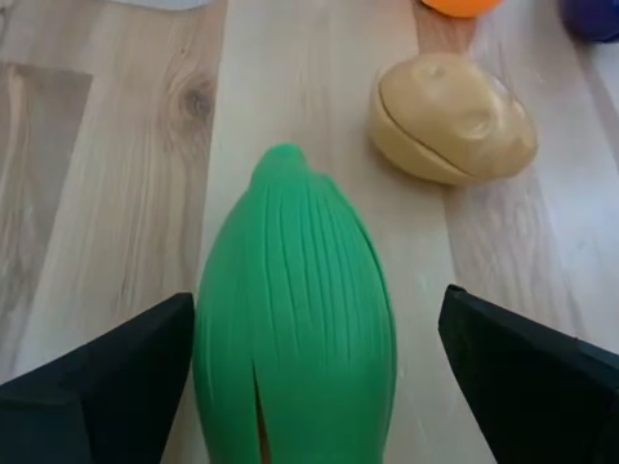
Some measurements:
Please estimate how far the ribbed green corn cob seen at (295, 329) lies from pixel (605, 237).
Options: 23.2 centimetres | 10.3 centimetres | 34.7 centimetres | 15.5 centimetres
15.5 centimetres
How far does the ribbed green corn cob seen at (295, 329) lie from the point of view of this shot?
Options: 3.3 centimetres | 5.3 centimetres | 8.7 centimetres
8.7 centimetres
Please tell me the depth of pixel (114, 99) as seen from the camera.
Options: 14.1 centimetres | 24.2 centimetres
14.1 centimetres
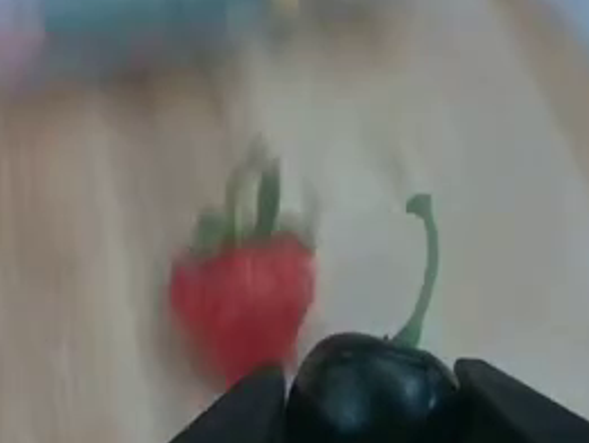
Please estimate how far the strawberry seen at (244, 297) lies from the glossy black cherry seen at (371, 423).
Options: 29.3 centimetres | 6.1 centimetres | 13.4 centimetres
6.1 centimetres
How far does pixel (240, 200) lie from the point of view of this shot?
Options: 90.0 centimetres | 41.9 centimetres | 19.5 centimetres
19.5 centimetres
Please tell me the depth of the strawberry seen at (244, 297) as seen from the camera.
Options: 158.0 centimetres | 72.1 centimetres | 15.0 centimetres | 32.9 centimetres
15.0 centimetres
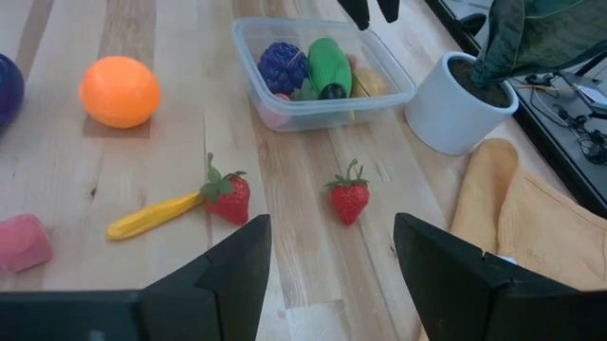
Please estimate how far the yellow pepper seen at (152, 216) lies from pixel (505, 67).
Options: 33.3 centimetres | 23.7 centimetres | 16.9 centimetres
33.3 centimetres
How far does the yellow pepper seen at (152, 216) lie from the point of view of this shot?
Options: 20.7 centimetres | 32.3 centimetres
20.7 centimetres
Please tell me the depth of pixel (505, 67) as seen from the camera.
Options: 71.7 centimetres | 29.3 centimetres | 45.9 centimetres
29.3 centimetres
